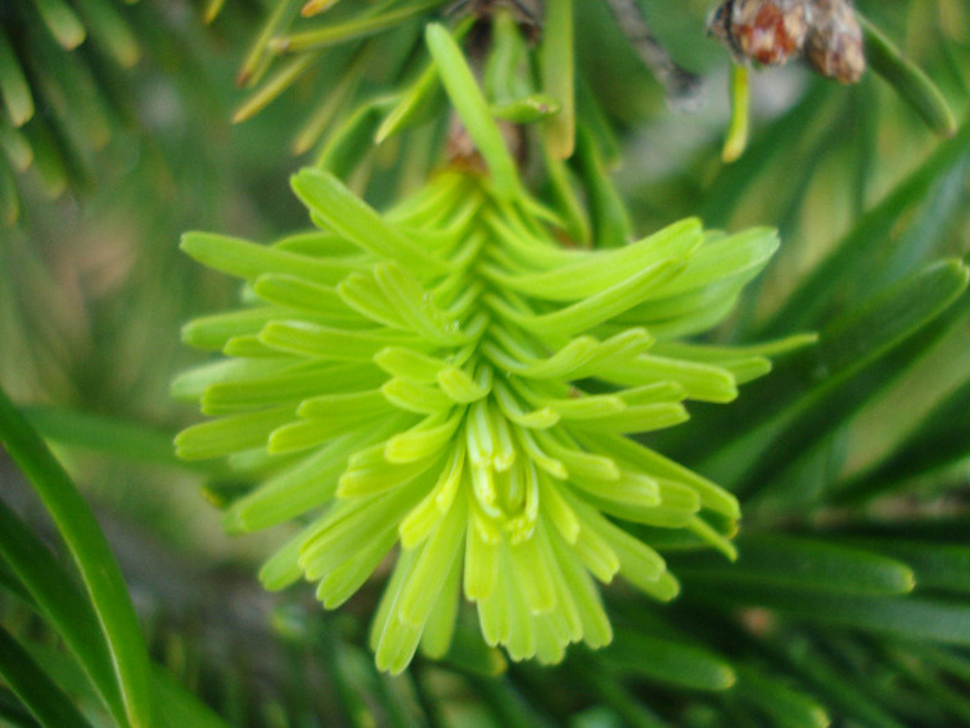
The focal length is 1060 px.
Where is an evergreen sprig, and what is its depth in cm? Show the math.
Location: (470, 398)
Edge pixels: (187, 337), (730, 398)
Apparent size = √((730 - 187)² + (398 - 337)²) = 546 px
Physical size ≈ 3.5 cm
Distance from the camera = focal length · physical size / apparent size = 1060 · 3.5 / 546 = 6.8 cm
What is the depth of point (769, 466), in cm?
8.7
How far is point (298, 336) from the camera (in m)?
0.06
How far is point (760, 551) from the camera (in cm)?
8.2
